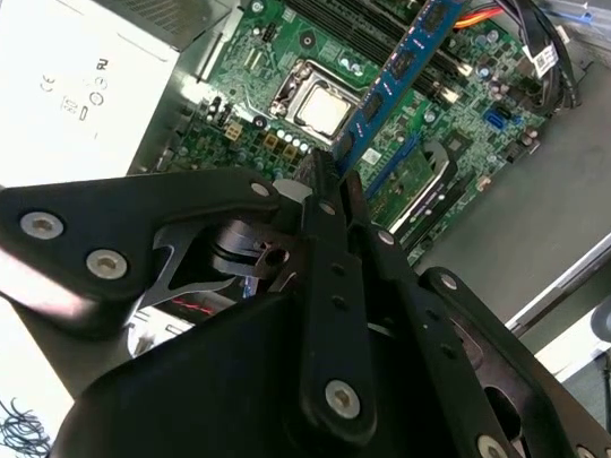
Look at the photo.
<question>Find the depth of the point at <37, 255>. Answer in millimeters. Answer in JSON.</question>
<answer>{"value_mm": 69}</answer>
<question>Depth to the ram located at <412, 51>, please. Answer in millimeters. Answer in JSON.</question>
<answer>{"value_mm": 148}</answer>
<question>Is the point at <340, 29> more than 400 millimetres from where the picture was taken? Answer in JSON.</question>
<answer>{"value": false}</answer>
